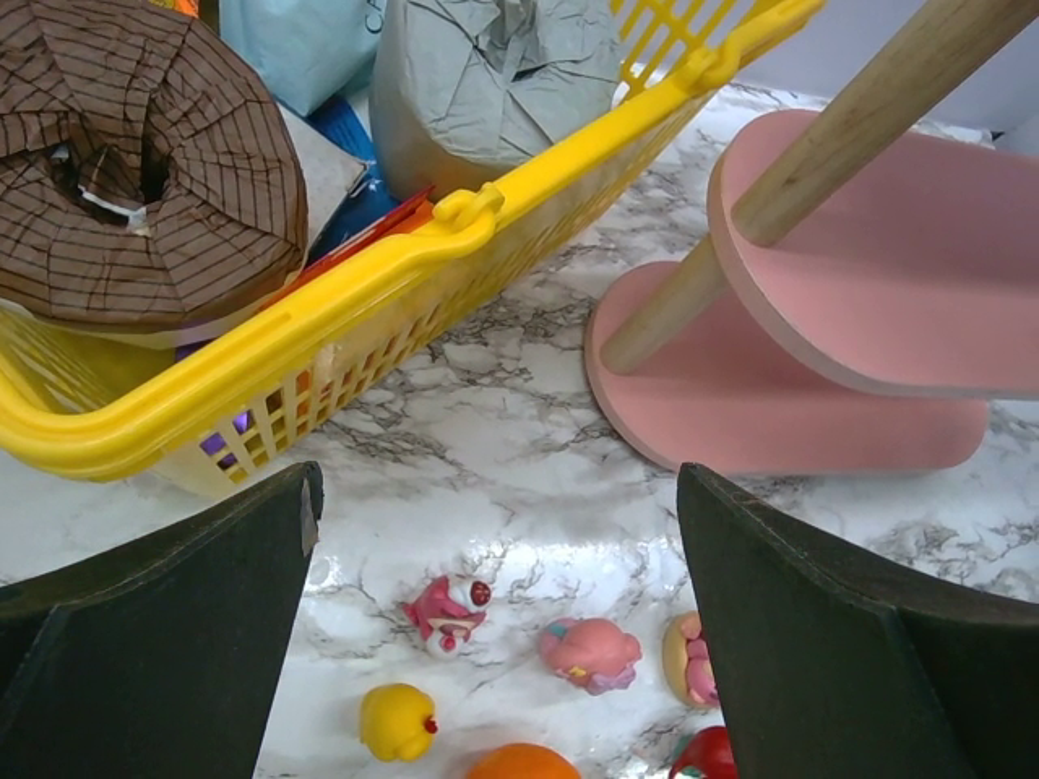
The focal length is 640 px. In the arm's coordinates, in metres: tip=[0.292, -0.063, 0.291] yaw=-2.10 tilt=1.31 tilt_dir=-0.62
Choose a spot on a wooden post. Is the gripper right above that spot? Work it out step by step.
Wooden post: pixel (950, 36)
Where the gripper would land: (377, 604)
Error right in the image: about 0.147 m
Error up in the image: about 0.157 m
Image right, in the arm's axes = (cos(yaw), sin(yaw)) = (cos(-2.10), sin(-2.10)) = (-0.505, -0.863)
Image up, in the arm's axes = (-sin(yaw), cos(yaw)) = (0.863, -0.505)
Move = error right * image right + error up * image up = 0.147 * (-0.505, -0.863) + 0.157 * (0.863, -0.505) = (0.061, -0.206) m
Goal = tip + move = (0.292, -0.063) + (0.061, -0.206) = (0.353, -0.269) m
Length of the move = sqrt(0.061^2 + (-0.206)^2) = 0.215 m
Lined up (within 0.02 m)? 0.215 >= 0.02, so no
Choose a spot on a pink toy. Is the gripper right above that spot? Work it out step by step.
Pink toy: pixel (590, 653)
Where the gripper would land: (377, 604)
Error right in the image: about 0.117 m
Error up in the image: about -0.029 m
Image right, in the arm's axes = (cos(yaw), sin(yaw)) = (cos(-2.10), sin(-2.10)) = (-0.505, -0.863)
Image up, in the arm's axes = (-sin(yaw), cos(yaw)) = (0.863, -0.505)
Move = error right * image right + error up * image up = 0.117 * (-0.505, -0.863) + (-0.029) * (0.863, -0.505) = (-0.084, -0.086) m
Goal = tip + move = (0.292, -0.063) + (-0.084, -0.086) = (0.208, -0.149) m
Length of the move = sqrt((-0.084)^2 + (-0.086)^2) = 0.120 m
Lined up (within 0.02 m)? 0.120 >= 0.02, so no
